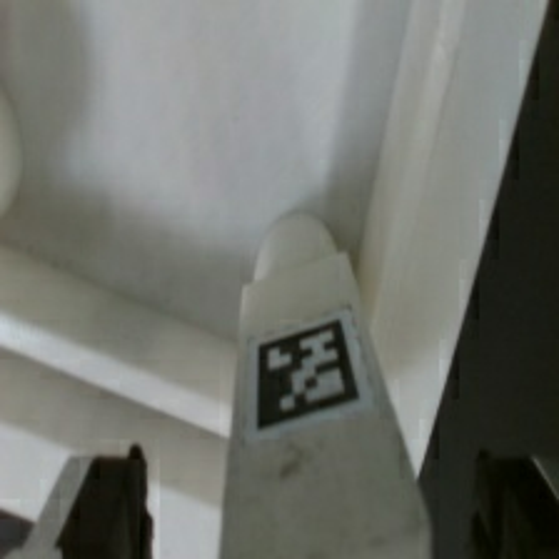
Report the depth value at the spot at pixel column 98, row 111.
0.130 m.

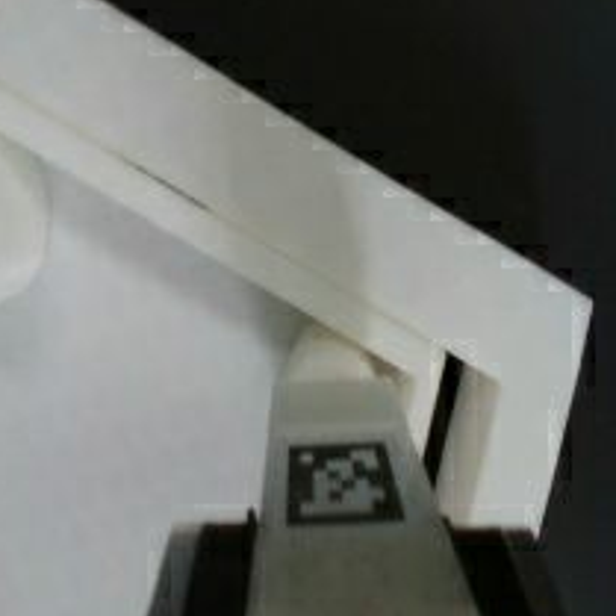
Report the depth value at the spot at pixel column 148, row 160.
0.127 m.

